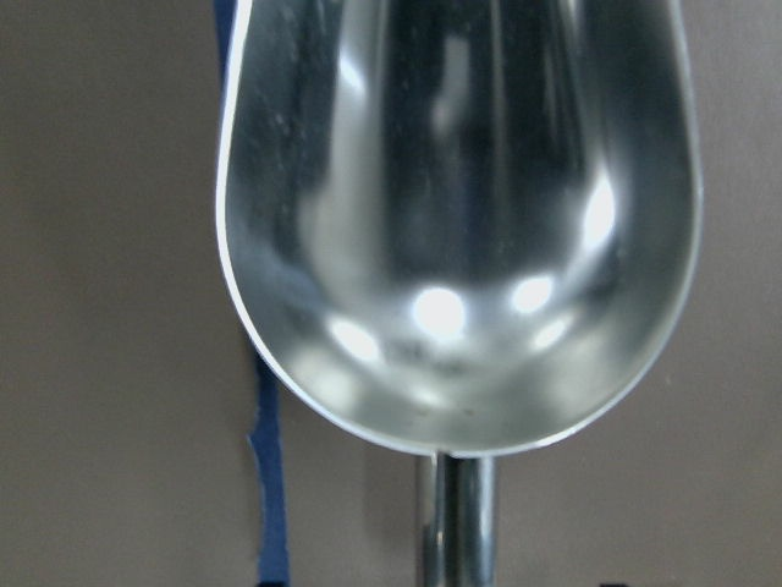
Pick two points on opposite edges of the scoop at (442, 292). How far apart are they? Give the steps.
True size ≈ 10.8 cm
Edge pixels: (231, 292), (686, 292)
Size in the image = 686 - 231 = 455 px
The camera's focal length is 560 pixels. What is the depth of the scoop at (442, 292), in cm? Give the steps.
Distance from the camera = focal length × true size / size in the image = 560 × 10.8 / 455 = 13.3 cm
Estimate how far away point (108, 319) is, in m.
0.160
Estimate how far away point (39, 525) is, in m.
0.174
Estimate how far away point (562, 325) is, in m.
0.137
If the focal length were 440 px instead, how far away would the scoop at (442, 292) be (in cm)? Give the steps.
Distance from the camera = focal length × true size / size in the image = 440 × 10.8 / 455 = 10.4 cm
